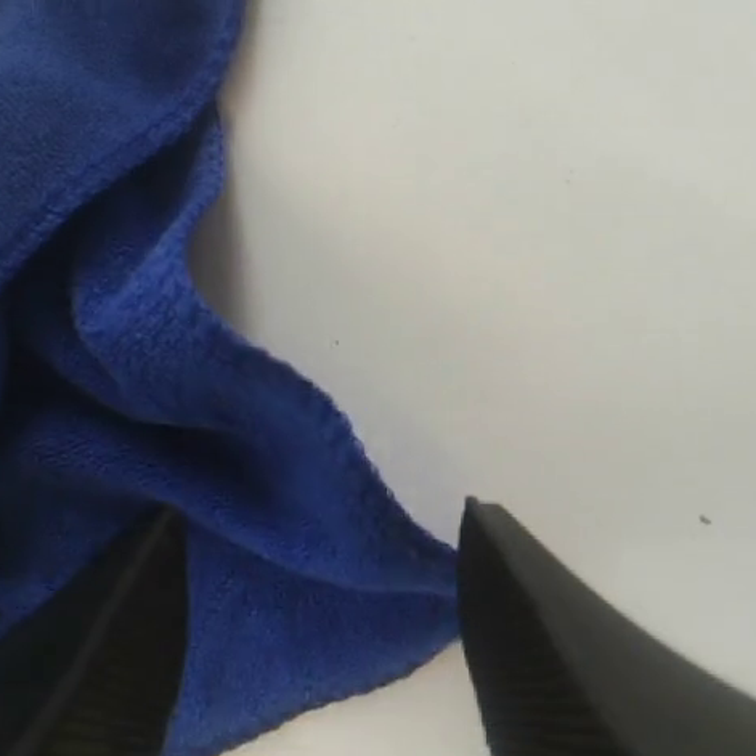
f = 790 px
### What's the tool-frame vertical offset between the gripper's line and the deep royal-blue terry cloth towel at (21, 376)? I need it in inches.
up by 0.5

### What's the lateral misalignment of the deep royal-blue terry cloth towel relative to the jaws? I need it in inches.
left by 2.3

